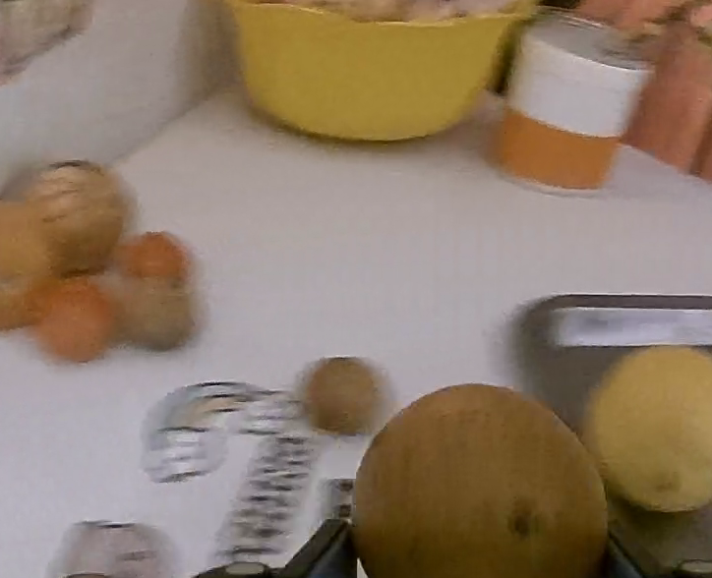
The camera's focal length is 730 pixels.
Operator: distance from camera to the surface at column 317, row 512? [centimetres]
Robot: About 22.2 centimetres.
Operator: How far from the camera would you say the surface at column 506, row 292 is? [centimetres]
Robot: About 34.7 centimetres.
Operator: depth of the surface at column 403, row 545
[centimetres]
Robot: About 12.2 centimetres.
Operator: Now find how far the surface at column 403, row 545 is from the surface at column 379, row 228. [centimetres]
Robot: About 27.0 centimetres.
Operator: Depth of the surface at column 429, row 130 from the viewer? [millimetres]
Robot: About 454 millimetres.
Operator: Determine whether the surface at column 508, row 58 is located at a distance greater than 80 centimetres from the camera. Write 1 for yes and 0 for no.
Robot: 0
